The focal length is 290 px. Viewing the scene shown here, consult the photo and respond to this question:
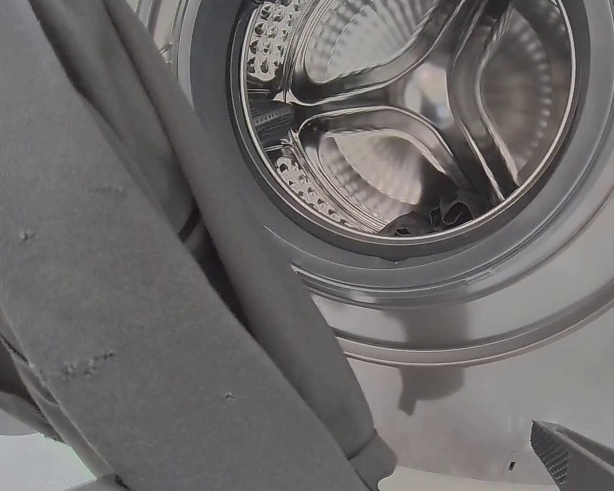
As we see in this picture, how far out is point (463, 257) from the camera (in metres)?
0.172

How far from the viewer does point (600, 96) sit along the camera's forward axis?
9.0cm

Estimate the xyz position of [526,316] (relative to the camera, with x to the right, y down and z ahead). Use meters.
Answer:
(0.149, 0.048, 0.156)

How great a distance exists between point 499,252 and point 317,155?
1.398 feet

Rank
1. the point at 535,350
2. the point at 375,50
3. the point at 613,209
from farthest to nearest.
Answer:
the point at 375,50
the point at 535,350
the point at 613,209

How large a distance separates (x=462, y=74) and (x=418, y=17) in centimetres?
11.2

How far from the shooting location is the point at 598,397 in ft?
0.442

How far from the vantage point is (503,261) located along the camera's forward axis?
0.154 metres

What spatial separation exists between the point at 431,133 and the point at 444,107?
0.142ft

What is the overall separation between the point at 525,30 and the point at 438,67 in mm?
142

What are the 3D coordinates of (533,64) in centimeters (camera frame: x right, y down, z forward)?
(29.2, -27.1, 28.8)

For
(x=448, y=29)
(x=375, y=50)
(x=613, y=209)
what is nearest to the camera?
(x=613, y=209)

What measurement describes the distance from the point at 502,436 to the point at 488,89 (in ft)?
1.460

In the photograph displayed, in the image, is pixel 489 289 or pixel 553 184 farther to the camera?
pixel 489 289

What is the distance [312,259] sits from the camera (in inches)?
9.67

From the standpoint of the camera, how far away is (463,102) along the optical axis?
13.70 inches

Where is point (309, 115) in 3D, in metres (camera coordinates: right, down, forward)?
(-0.003, -0.234, 0.511)

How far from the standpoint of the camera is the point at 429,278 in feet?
0.625

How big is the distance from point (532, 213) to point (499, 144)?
0.291 m

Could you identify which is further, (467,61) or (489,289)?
(467,61)

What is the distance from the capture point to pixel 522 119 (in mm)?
326

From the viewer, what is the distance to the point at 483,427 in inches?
8.31

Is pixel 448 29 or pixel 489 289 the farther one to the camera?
pixel 448 29
